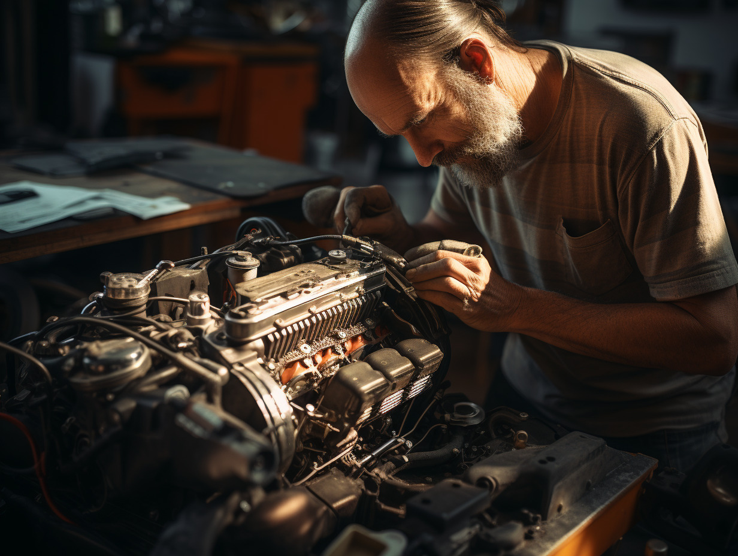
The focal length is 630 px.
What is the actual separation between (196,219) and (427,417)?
885 mm

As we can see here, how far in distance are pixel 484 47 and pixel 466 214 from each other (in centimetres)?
61

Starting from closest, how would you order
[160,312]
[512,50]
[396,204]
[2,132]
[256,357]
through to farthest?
[256,357]
[160,312]
[512,50]
[396,204]
[2,132]

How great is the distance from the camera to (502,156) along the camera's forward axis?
1.39 meters

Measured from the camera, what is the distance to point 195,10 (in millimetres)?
4660

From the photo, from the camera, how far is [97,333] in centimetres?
104

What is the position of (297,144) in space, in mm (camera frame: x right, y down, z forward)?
(-513, -959, 4512)

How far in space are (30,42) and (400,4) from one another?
3098 millimetres

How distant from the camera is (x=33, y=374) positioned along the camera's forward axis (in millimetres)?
1016

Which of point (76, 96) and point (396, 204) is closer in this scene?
point (396, 204)

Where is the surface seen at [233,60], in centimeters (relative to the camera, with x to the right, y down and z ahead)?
(-84, -135, 391)

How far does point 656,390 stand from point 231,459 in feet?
3.53

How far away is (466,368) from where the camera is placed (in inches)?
118

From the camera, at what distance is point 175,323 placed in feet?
3.54

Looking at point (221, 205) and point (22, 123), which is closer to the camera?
point (221, 205)

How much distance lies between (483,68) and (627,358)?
663 mm

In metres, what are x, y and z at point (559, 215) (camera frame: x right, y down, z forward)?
(0.44, -0.14, 1.45)

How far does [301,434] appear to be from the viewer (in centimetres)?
103

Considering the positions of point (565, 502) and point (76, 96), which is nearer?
point (565, 502)

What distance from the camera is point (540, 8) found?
19.2 feet

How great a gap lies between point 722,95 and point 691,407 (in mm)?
6532

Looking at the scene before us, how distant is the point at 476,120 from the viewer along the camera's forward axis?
50.9 inches

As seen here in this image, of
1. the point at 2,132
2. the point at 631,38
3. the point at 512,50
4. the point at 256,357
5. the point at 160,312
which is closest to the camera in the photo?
the point at 256,357
